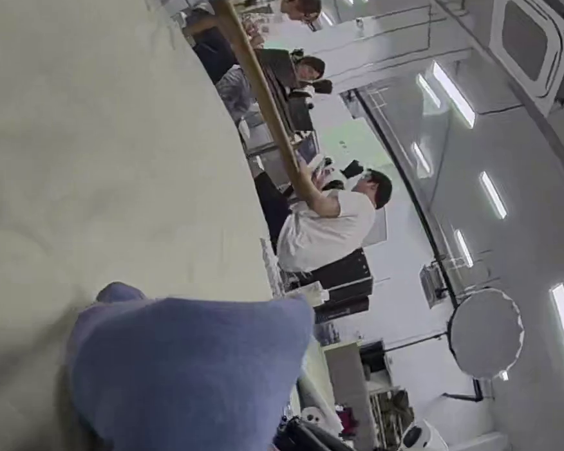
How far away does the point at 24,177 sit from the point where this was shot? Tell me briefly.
The distance from the camera to the point at 24,177 is 0.16 meters.
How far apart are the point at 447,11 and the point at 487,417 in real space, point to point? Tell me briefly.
The point at 447,11 and the point at 487,417 sit about 7.52 meters from each other.
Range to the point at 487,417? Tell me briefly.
The range from the camera to the point at 487,417 is 6.45 meters.
